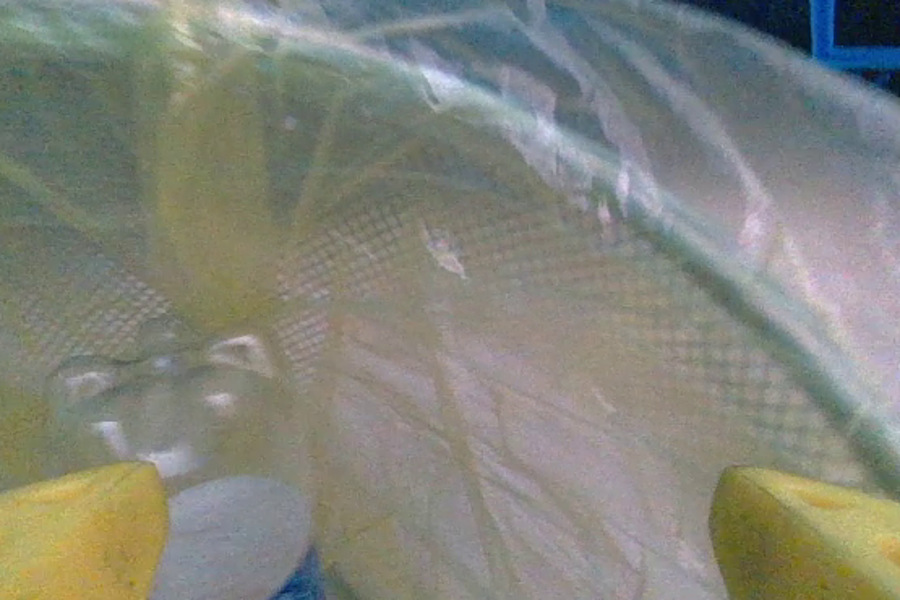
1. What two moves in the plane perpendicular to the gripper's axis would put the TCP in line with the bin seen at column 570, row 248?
Right 2.3 cm / up 2.4 cm
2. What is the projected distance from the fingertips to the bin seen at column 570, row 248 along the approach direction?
3.5 cm
